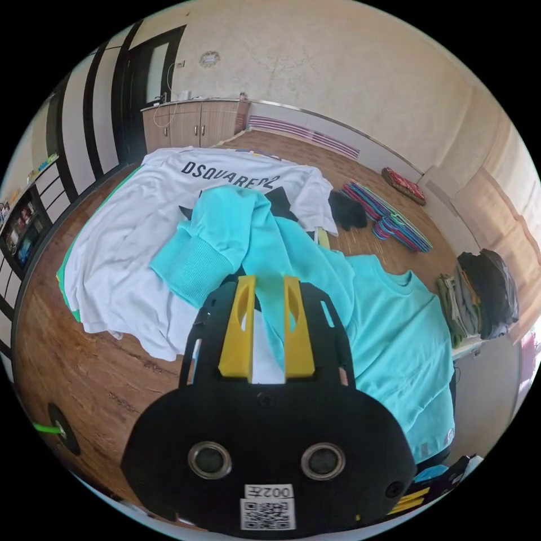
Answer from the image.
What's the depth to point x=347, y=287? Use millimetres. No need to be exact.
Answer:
304 millimeters.
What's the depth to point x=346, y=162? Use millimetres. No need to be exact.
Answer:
1475 millimeters.
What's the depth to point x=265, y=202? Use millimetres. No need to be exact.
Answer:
293 millimeters.
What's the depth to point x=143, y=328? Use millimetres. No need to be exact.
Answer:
213 millimeters.
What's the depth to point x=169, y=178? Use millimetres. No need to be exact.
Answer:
385 millimeters.
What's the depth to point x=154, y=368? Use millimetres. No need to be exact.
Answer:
682 millimeters.
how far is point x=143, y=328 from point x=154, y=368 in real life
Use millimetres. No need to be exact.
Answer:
814 millimeters.
